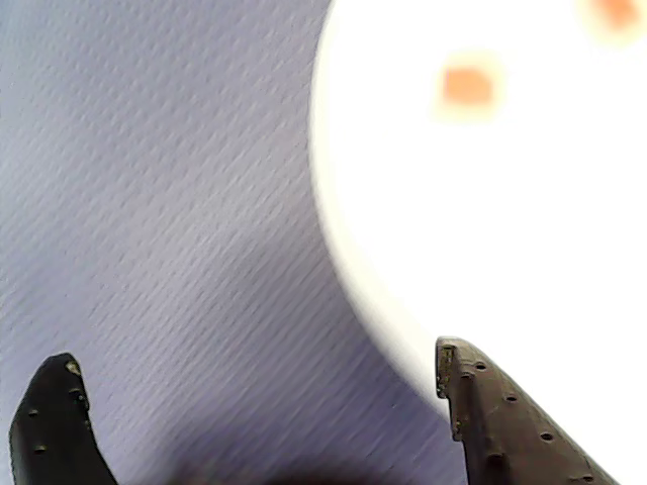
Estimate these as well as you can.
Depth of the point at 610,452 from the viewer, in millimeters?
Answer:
approx. 184 mm
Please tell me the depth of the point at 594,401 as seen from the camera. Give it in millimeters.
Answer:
approx. 190 mm
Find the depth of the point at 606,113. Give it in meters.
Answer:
approx. 0.19 m
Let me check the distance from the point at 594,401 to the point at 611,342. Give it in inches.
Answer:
approx. 1 in
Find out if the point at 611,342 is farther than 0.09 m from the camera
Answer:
yes
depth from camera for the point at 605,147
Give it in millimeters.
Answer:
approx. 194 mm
